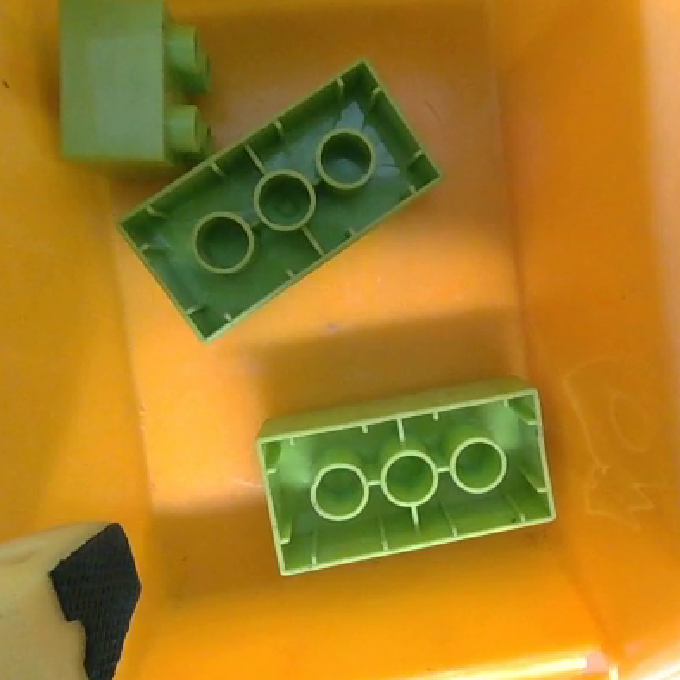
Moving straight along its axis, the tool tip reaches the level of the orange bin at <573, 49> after 6cm.
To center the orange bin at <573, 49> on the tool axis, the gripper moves 3cm right and 6cm up.
